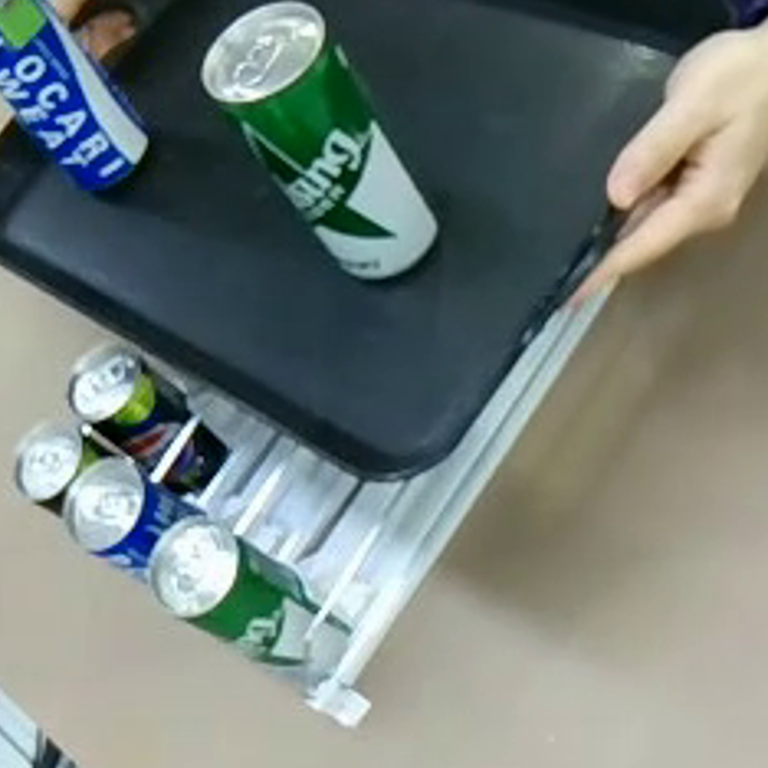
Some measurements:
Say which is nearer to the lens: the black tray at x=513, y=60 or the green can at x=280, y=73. green can
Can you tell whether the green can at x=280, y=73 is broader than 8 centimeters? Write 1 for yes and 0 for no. 0
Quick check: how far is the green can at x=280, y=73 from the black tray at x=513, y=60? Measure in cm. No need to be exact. 18
